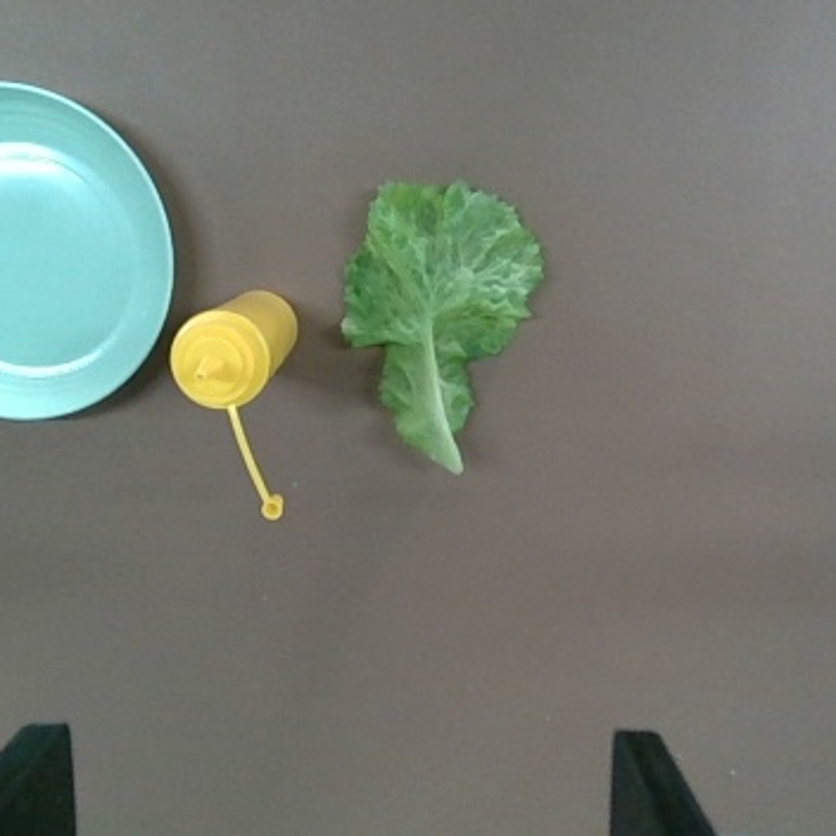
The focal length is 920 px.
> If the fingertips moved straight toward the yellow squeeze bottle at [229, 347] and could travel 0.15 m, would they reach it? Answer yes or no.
No
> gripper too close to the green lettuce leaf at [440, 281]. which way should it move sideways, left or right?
left
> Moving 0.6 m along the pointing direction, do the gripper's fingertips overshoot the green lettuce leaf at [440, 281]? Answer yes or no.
Yes
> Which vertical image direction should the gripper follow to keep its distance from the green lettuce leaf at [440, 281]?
down
